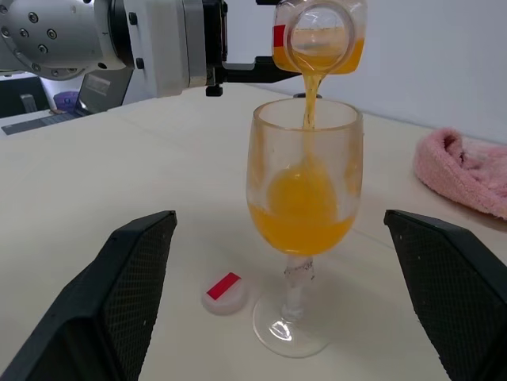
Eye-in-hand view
Query: Estimate the white cap's real width, not how big it looks in the image. (in centimeters) Return JSON.
Result: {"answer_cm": 3.7}
Query: Tell me the distance from the viewpoint to the bottle. (in centimeters) Return JSON.
Result: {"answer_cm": 15.9}
